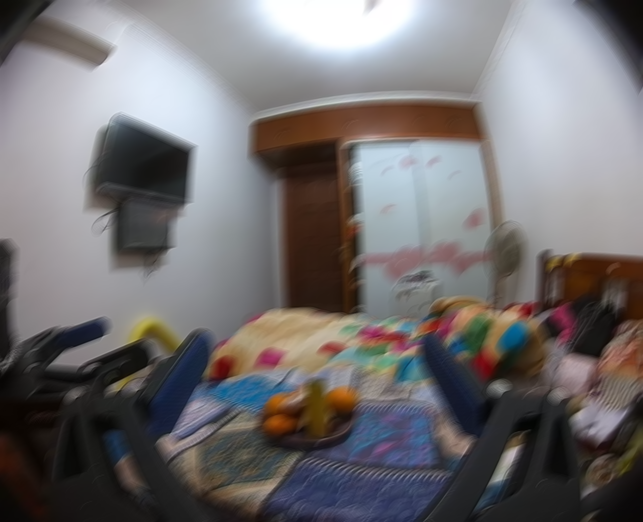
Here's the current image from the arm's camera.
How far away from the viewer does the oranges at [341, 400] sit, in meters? The camera is 0.43 m from the oranges at [341, 400].
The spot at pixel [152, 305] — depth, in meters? The depth is 1.29 m.
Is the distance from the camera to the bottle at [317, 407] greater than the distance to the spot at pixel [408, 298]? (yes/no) no
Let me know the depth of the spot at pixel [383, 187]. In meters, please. 2.25 m from the camera.
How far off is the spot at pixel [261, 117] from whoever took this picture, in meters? Its depth is about 2.49 m.
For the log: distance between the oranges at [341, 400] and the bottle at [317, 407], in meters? Approximately 0.07 m.
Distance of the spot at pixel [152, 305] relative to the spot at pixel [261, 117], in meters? That's roughly 2.35 m.
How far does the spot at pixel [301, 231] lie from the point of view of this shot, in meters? That's 3.12 m.
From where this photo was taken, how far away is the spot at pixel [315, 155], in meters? I'd say 2.73 m.
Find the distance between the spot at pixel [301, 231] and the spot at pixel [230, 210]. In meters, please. roughly 1.11 m
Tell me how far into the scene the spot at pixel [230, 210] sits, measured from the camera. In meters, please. Maybe 2.21 m.
